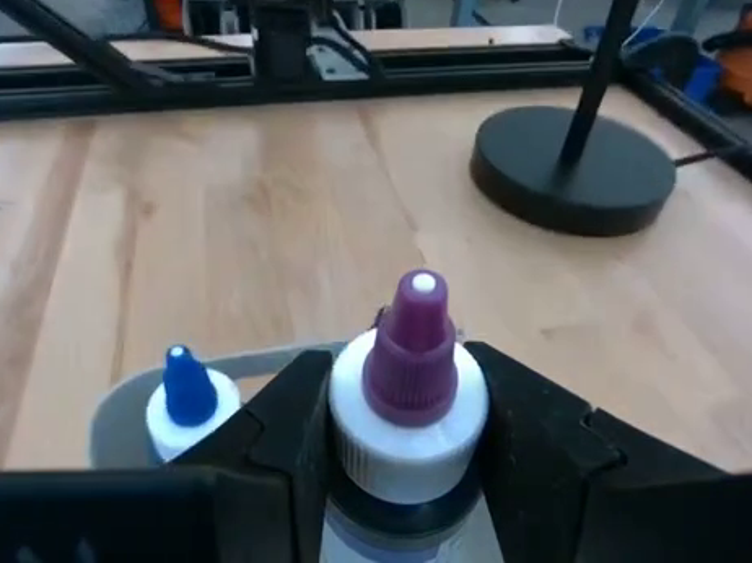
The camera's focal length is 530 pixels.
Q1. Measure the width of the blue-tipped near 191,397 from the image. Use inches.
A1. around 0.5 in

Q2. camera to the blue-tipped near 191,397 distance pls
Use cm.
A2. around 14.0 cm

